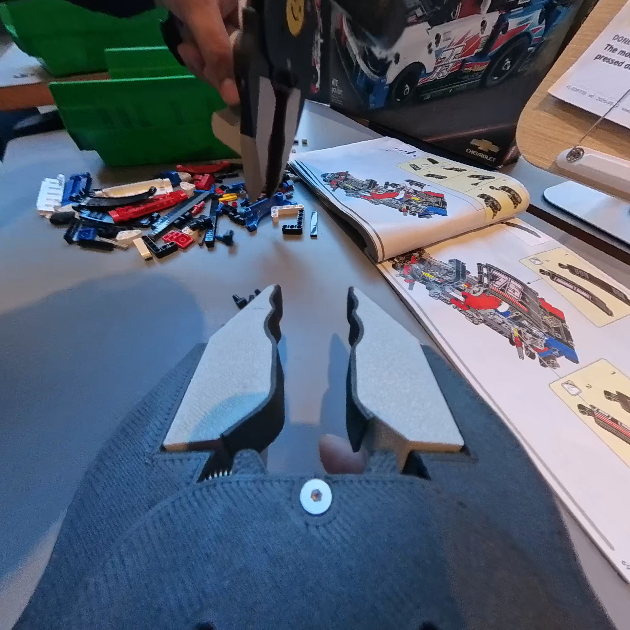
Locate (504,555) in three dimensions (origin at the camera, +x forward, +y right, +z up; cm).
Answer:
(4.3, 3.1, -3.9)

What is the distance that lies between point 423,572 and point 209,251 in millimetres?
297

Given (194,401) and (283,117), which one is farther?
(283,117)

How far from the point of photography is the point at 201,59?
0.22m

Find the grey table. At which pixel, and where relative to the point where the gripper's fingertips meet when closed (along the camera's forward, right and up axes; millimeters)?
(102, 289), offset (100, -203, 10)

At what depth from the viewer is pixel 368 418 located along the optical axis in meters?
0.07

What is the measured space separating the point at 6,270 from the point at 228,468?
36.7 centimetres

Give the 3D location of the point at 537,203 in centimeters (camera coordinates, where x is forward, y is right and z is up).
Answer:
(33.5, 28.2, 14.1)

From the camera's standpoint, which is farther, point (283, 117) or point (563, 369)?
point (283, 117)

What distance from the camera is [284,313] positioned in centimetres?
23.3

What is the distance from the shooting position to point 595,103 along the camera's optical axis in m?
0.24

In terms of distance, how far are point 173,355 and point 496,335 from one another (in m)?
0.26

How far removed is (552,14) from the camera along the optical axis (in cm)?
27.9

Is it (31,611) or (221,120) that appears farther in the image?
(221,120)

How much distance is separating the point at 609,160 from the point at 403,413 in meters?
0.32

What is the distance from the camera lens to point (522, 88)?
1.064 feet

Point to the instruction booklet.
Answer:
[426, 191]

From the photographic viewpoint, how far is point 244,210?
304 millimetres

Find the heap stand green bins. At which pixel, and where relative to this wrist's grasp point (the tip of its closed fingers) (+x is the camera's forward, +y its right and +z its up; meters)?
(136, 115), offset (0.199, -0.237, 0.251)

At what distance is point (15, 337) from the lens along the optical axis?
8.70 inches
